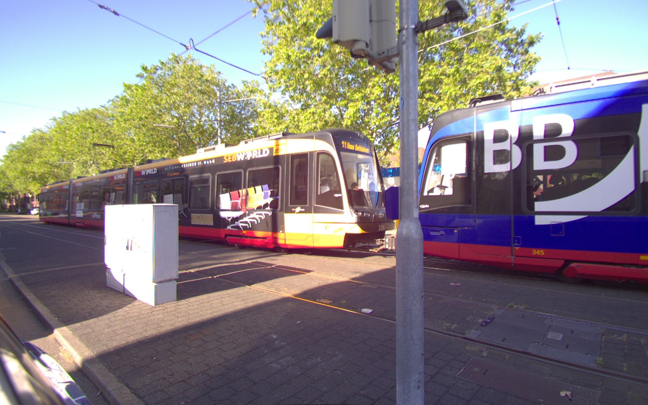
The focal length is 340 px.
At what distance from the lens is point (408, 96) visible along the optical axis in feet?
6.38

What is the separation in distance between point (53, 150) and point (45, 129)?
16.9 m

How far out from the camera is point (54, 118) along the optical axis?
200 feet

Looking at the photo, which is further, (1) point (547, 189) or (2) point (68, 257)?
(2) point (68, 257)

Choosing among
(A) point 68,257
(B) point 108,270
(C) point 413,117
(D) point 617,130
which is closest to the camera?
(C) point 413,117

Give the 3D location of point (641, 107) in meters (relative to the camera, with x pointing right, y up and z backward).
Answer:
(4.88, 1.38, -5.10)

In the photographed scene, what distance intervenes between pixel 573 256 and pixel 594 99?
8.15ft

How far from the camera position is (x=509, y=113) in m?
6.13

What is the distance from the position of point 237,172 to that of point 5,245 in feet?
35.0

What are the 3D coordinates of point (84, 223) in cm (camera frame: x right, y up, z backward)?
(-1466, -137, -2106)

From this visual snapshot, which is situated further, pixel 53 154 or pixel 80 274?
pixel 53 154

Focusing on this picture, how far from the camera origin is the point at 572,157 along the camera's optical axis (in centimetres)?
554

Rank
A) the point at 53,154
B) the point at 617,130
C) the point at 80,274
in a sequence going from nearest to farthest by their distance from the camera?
the point at 617,130
the point at 80,274
the point at 53,154

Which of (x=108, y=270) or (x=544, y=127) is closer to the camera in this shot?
(x=544, y=127)

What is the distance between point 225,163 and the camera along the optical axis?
11.0 meters

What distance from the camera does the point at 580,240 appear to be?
5.45 meters

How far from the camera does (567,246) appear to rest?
18.2 feet

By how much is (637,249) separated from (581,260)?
71 centimetres

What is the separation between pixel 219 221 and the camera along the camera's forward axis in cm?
1112

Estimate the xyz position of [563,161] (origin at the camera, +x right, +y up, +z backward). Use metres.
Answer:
(4.05, 0.65, -5.58)

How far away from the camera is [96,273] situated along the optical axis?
7.00 meters

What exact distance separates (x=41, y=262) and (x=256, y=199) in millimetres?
5751

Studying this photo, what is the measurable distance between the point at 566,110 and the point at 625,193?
60.8 inches
